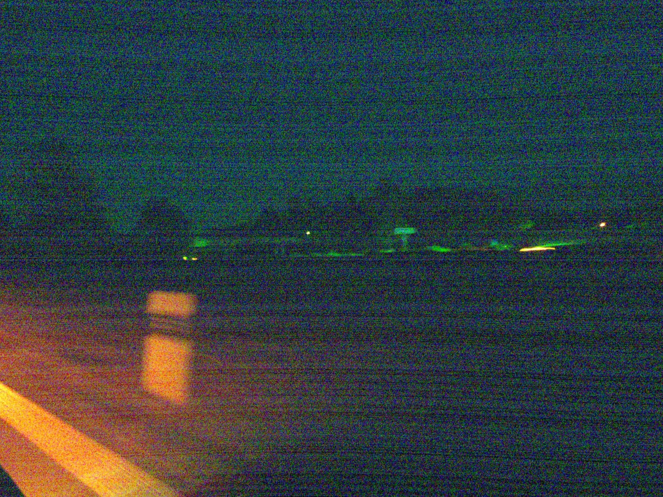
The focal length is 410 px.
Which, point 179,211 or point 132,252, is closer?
point 132,252

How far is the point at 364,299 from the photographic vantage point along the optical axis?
13.1m

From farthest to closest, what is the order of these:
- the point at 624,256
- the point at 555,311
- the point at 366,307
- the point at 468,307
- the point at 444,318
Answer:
the point at 624,256, the point at 366,307, the point at 468,307, the point at 555,311, the point at 444,318

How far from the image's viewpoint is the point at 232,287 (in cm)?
1974

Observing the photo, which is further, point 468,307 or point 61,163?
point 61,163

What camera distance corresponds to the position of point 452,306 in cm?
1082

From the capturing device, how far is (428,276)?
83.0ft

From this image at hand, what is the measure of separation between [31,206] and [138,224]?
42274mm

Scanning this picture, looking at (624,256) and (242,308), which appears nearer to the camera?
(242,308)

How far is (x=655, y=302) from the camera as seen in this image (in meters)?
11.6

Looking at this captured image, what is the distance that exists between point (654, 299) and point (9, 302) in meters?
19.2

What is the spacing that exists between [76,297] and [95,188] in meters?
25.0

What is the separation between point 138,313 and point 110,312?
73 centimetres

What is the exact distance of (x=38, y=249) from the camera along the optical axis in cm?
3565

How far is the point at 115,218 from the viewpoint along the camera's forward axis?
116 feet

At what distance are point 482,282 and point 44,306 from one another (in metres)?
16.5

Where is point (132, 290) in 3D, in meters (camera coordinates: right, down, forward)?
(-9.02, 1.85, 18.19)

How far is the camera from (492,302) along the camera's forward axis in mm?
11155

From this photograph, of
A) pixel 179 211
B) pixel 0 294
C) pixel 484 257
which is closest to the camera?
pixel 0 294

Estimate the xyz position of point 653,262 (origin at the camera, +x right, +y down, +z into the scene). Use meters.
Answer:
(17.04, 0.73, 23.15)

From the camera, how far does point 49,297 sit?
14.3 m

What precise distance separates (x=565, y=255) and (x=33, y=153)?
41.2 meters

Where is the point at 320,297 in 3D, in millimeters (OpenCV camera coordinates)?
(-407, 1608, 13993)
